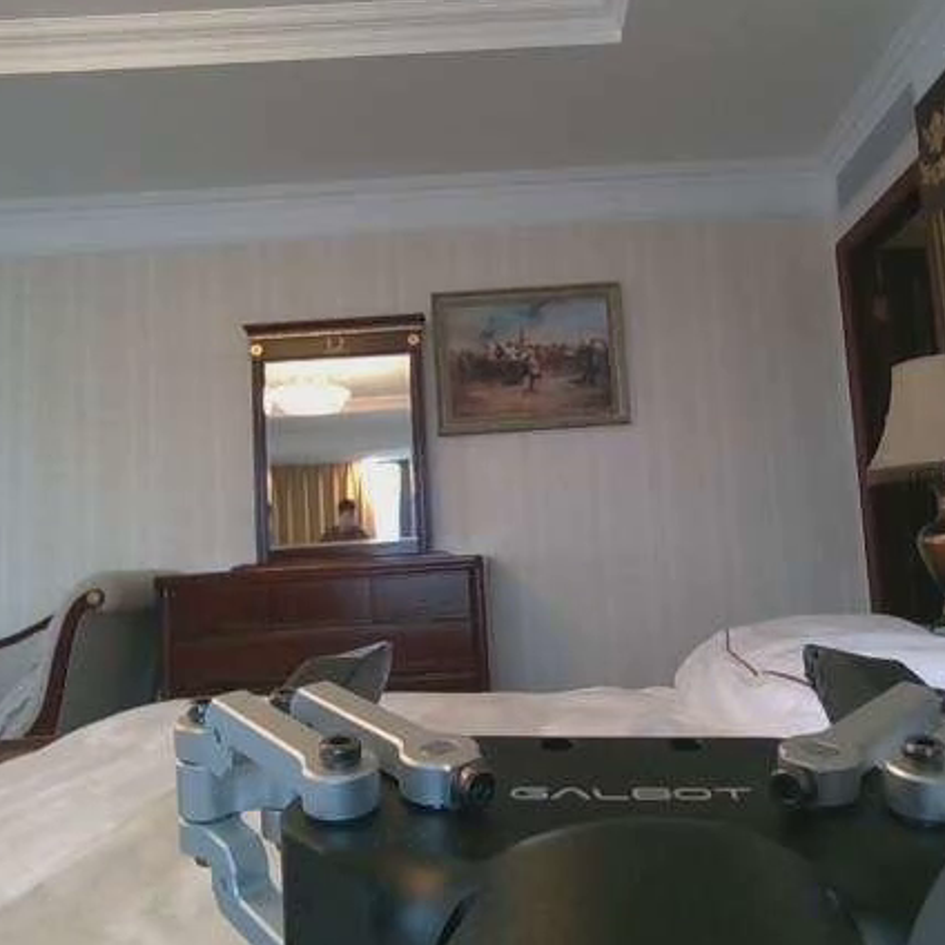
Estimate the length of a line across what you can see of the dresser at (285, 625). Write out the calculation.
Real span ≈ 110.8 cm
Edges: (161, 627), (489, 622)
Apparent span = √((489 − 161)² + (627 − 622)²) = 328 px
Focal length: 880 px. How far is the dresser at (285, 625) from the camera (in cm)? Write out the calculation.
Distance from the camera = focal length × real span / apparent span = 880 × 110.8 / 328 = 297.3 cm
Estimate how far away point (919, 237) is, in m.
3.156
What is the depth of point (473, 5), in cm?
259.5
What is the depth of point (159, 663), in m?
2.995
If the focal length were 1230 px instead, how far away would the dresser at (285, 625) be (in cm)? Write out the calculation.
Distance from the camera = focal length × real span / apparent span = 1230 × 110.8 / 328 = 415.5 cm
